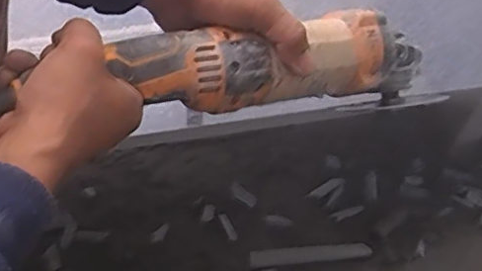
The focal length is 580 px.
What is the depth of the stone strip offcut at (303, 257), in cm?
70.7
